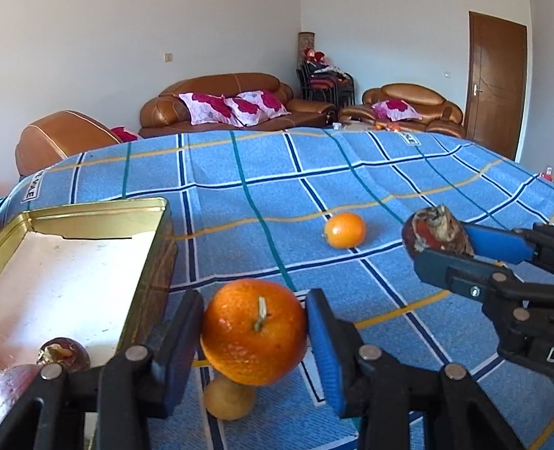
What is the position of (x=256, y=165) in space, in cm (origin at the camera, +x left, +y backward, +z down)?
(2.8, -38.8, -8.0)

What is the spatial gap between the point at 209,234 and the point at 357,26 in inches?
175.45

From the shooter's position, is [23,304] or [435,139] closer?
[23,304]

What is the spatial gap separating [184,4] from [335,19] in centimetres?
236.6

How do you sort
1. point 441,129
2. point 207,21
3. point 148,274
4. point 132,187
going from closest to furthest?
point 148,274 → point 132,187 → point 207,21 → point 441,129

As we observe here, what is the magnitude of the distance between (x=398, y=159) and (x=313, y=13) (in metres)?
4.508

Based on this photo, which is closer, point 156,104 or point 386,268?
point 386,268

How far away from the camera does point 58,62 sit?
157.3 cm

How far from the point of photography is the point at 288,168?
1.288 ft

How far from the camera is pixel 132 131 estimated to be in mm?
2395

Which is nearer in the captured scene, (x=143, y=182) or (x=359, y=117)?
(x=143, y=182)

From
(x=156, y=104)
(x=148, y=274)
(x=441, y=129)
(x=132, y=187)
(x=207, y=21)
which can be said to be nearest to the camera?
(x=148, y=274)

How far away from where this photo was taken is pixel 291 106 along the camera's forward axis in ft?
10.882

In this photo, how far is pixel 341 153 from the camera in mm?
422

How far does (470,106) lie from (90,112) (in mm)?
4522

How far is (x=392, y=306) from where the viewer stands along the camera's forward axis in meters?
0.214

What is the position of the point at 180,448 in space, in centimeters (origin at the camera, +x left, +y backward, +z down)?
(4.9, -11.8, 12.1)

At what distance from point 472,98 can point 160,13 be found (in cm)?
398.9

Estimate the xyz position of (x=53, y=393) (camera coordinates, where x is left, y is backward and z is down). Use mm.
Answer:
(56, -50, 44)

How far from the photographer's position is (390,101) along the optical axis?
3166 millimetres

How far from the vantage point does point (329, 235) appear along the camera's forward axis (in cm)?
27.9

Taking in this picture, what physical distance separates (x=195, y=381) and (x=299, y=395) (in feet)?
0.210

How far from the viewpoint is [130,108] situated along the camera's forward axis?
230.2 centimetres
